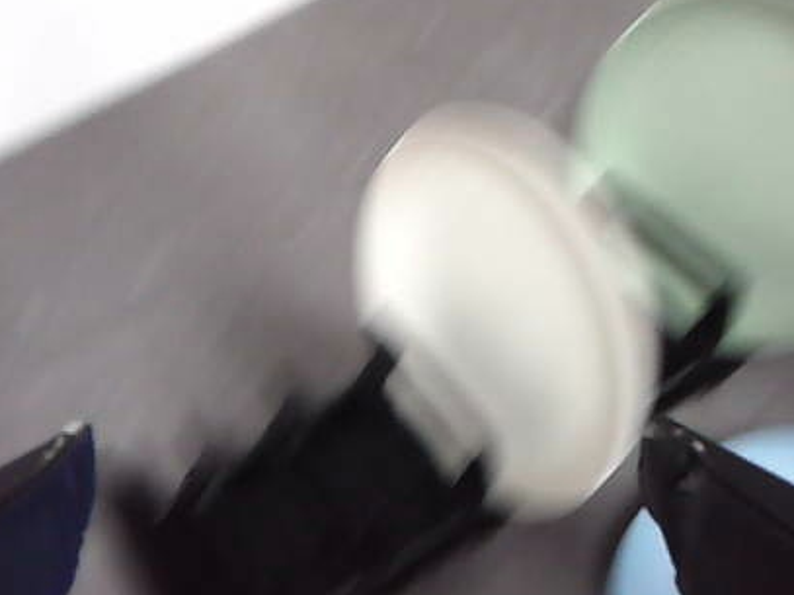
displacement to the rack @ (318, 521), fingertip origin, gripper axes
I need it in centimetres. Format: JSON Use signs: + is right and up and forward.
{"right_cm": -2.8, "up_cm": -21.9, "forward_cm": 28.0}
